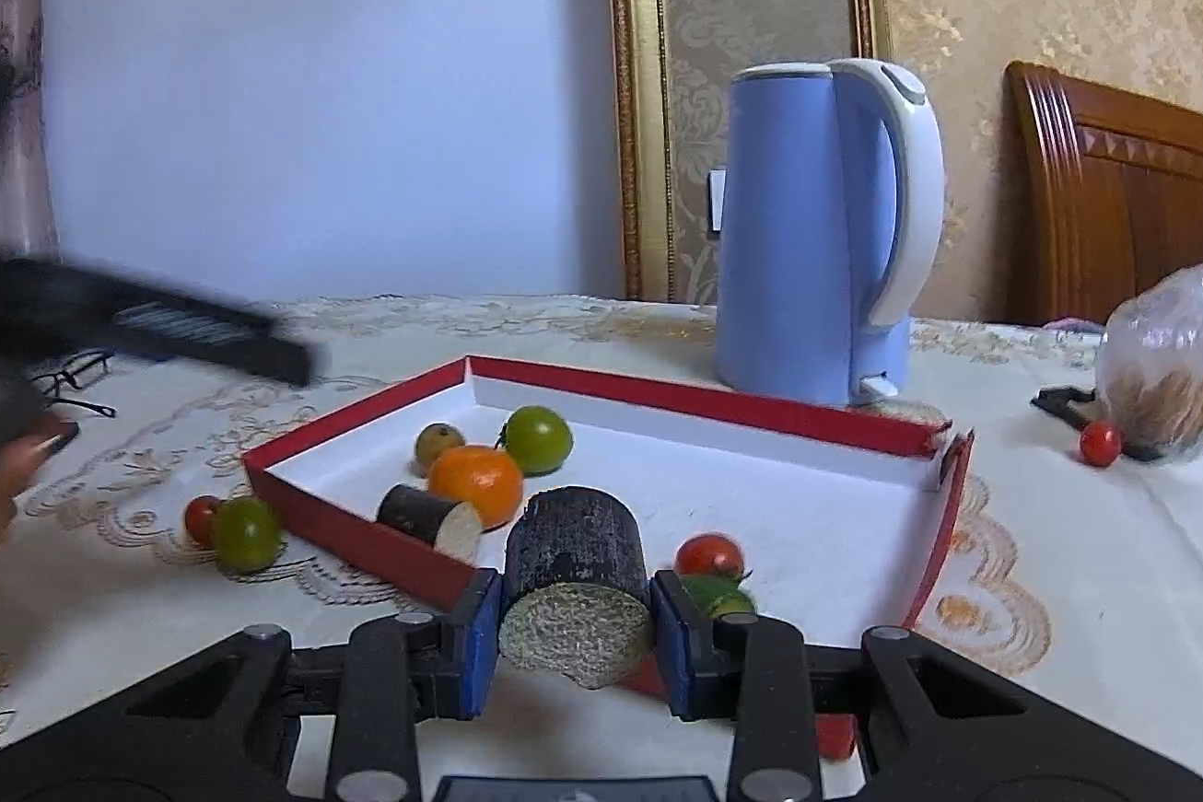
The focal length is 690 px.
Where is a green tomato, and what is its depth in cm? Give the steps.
Pixel: (534, 436)
Opposite edges: (515, 410), (559, 466)
Size in pixels = √((559 - 515)² + (466 - 410)²) = 71 px
Actual size ≈ 3.7 cm
Depth = focal length × actual size / size in pixels = 690 × 3.7 / 71 = 36.0 cm
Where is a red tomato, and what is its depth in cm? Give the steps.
Pixel: (708, 553)
Opposite edges: (677, 552), (744, 557)
Size in pixels = √((744 - 677)² + (557 - 552)²) = 67 px
Actual size ≈ 2.6 cm
Depth = focal length × actual size / size in pixels = 690 × 2.6 / 67 = 26.8 cm
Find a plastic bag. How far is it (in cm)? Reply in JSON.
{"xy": [1143, 387], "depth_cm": 30.7}
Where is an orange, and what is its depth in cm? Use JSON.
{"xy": [473, 474], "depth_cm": 30.8}
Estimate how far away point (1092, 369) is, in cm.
48.7
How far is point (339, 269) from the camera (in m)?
1.147
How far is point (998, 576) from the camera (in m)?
0.251
